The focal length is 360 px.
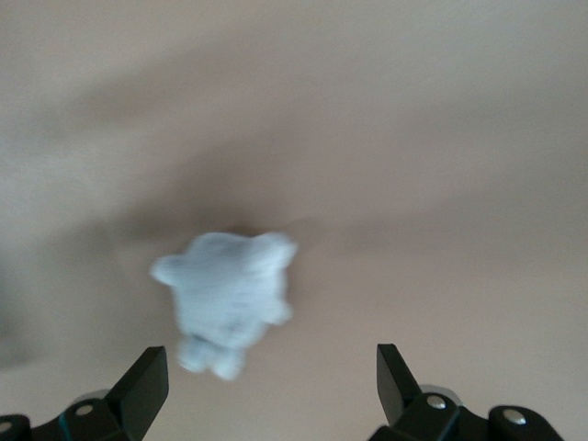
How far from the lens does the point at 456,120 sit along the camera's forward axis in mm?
297

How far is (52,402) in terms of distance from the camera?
376mm

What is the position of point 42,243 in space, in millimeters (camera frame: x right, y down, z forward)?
(-238, 21, 331)

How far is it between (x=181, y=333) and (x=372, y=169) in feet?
0.796

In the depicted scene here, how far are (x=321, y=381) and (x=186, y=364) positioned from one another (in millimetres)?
143

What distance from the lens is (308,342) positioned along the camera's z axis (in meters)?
0.353

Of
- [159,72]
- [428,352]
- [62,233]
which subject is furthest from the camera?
[428,352]

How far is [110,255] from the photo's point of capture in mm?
333

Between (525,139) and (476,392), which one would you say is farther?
(476,392)

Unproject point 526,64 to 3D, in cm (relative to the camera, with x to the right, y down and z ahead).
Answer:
(18.6, -12.7, 28.4)

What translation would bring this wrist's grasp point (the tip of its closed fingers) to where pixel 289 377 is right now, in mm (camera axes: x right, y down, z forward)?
(4, 99, 199)

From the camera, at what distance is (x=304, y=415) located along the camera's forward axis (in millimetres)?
375

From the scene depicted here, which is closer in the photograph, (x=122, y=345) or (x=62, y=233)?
(x=62, y=233)

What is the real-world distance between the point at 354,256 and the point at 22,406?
386mm

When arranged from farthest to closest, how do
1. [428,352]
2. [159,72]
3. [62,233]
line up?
1. [428,352]
2. [62,233]
3. [159,72]

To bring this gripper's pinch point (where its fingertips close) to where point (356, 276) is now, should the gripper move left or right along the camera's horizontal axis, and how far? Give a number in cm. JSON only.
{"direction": "right", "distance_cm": 6.7}

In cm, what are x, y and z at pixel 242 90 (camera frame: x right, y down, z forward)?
(-4.5, -10.8, 29.2)

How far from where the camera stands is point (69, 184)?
315 mm

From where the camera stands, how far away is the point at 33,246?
0.332 metres

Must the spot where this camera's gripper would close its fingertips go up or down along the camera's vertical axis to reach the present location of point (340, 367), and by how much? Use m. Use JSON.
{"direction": "down", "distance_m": 0.089}

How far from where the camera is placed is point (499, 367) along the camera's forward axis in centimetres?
35.6

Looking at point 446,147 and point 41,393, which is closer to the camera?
point 446,147

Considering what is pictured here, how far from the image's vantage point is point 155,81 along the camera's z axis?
291 mm

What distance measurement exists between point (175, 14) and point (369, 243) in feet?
0.824

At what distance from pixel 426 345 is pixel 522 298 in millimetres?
101

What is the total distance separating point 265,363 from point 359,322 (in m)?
0.105

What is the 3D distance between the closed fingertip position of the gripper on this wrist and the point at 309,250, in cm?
17.0
